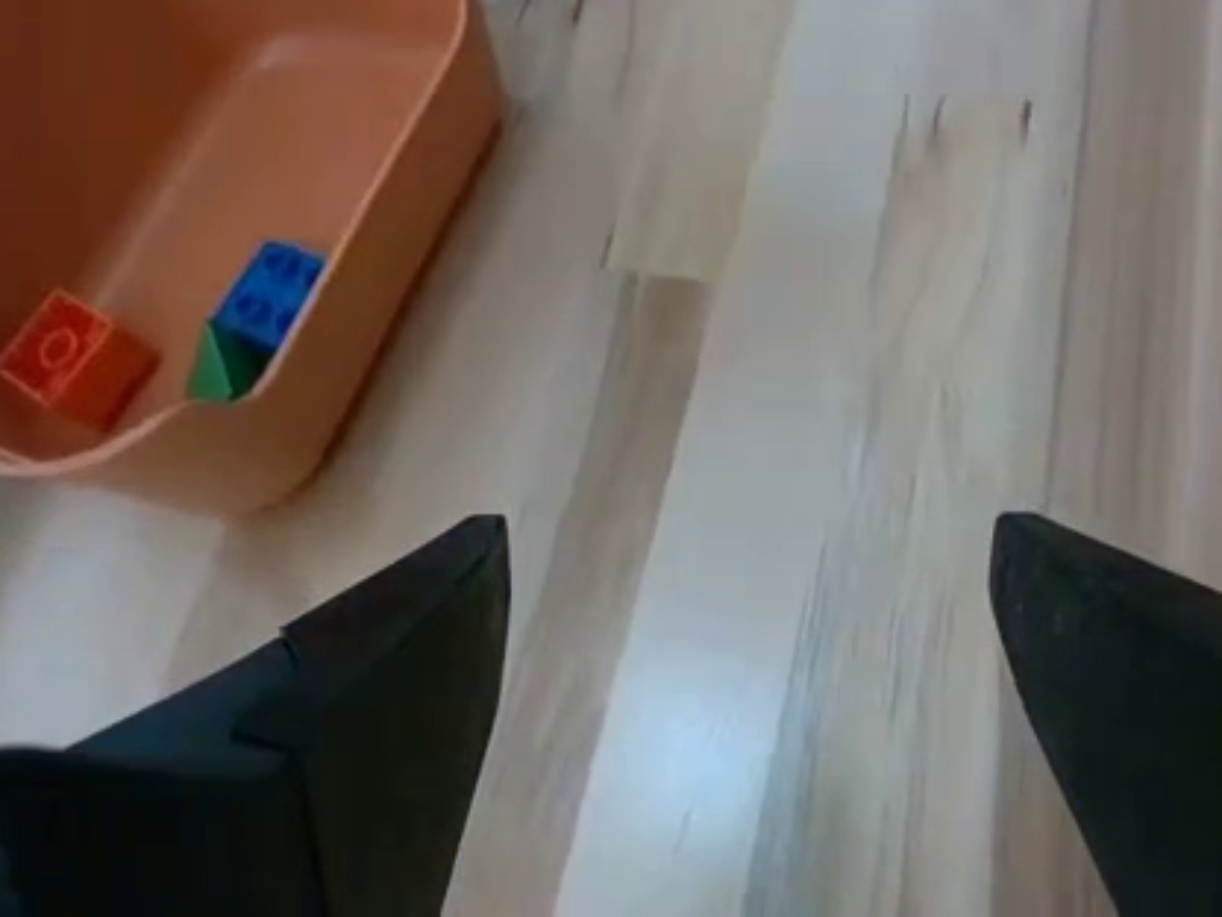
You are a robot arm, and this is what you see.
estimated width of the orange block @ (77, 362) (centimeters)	4
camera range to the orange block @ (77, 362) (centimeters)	30
